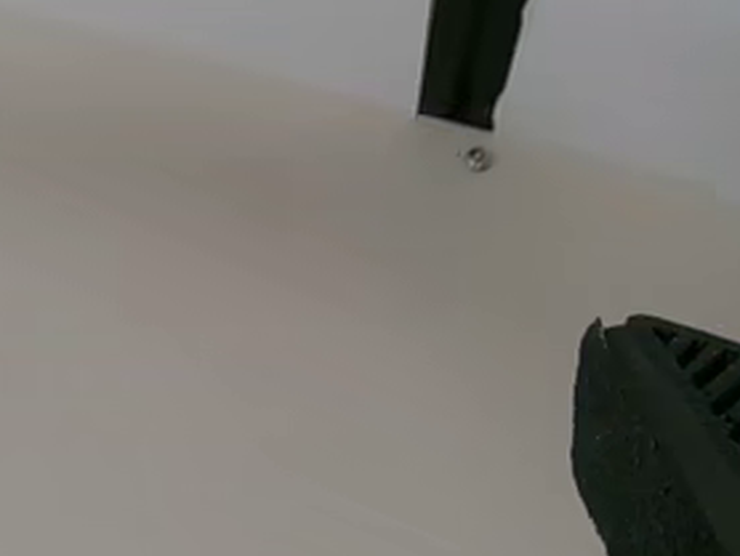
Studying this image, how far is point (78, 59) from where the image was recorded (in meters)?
0.546

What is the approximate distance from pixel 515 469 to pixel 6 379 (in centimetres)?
23.0

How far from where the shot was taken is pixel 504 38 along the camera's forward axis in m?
0.477

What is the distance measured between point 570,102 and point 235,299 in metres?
0.184

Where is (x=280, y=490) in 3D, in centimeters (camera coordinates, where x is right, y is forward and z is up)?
(-3.9, 44.8, -9.1)

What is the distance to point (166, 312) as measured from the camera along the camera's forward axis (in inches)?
19.02

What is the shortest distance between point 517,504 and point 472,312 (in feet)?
0.299

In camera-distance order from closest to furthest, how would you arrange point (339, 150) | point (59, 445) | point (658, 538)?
point (658, 538), point (59, 445), point (339, 150)

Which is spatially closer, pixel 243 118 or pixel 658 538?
pixel 658 538

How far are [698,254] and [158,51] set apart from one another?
0.293 metres

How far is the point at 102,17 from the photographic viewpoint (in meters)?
0.544

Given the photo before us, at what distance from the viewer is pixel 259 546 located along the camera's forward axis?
1.434ft

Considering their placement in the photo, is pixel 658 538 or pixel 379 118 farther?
pixel 379 118

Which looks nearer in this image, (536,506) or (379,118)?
(536,506)

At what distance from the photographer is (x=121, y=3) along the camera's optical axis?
1.743 feet

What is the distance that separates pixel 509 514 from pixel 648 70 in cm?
20.3

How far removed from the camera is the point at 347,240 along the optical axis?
505 millimetres

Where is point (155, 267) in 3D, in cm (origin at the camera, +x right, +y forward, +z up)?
(-10.2, 49.4, 0.5)

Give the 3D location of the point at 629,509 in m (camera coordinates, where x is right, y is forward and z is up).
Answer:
(0.025, 0.102, -0.022)

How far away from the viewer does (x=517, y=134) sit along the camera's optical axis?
53.5cm

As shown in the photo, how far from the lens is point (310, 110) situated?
1.767ft

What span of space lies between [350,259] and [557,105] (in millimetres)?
124

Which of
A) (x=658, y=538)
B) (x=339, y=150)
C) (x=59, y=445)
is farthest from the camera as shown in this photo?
(x=339, y=150)
